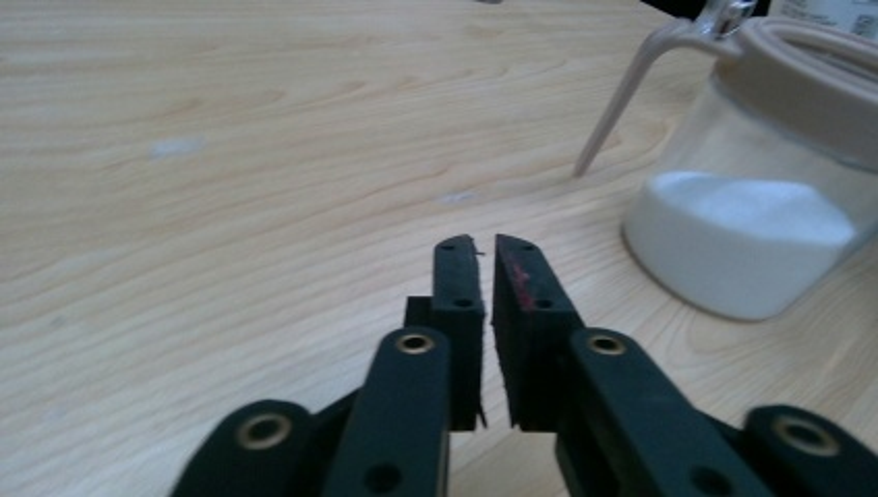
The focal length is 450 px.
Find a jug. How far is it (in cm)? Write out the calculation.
Position in the image: (754, 212)
Edge pixels: (674, 291), (819, 28)
Span in the image = √((819 - 674)² + (291 - 28)²) = 300 px
Real span ≈ 11.4 cm
Distance from the camera = focal length × real span / span in the image = 450 × 11.4 / 300 = 17.1 cm
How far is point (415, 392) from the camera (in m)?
0.06
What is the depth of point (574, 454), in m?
0.07
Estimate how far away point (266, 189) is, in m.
0.19
